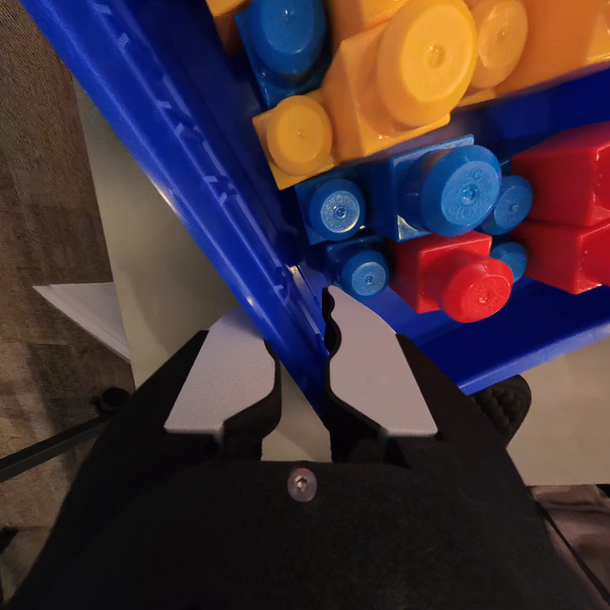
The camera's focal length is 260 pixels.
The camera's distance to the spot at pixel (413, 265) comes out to 11.4 centimeters.
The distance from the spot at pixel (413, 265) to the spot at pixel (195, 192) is 9.0 centimeters.
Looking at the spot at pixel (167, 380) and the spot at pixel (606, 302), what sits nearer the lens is the spot at pixel (167, 380).
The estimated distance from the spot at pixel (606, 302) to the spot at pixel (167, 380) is 25.5 centimeters.
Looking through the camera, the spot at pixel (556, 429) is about 29.6 centimeters away.
